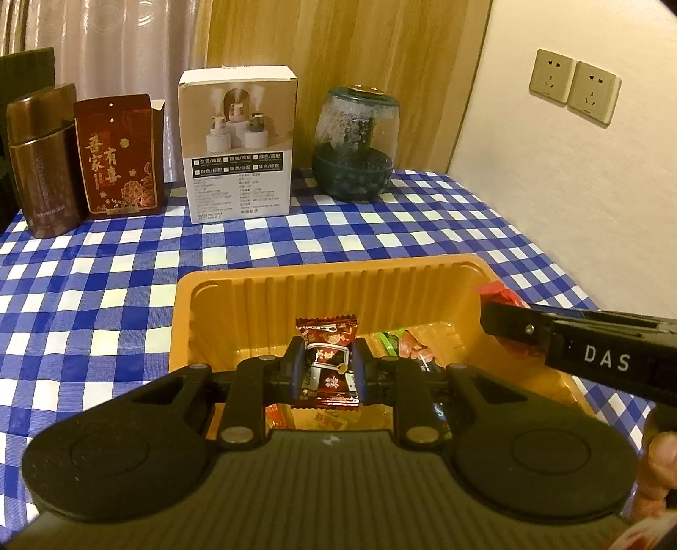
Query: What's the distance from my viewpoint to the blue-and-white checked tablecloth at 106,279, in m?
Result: 0.273 m.
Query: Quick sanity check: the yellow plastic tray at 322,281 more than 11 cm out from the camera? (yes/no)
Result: Yes.
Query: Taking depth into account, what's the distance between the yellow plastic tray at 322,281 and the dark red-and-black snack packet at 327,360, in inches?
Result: 4.0 in.
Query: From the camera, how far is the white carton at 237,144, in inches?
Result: 13.0 in.
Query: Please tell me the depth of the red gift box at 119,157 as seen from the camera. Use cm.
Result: 30.8 cm.
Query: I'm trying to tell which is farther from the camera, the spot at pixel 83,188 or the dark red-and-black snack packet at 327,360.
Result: The spot at pixel 83,188.
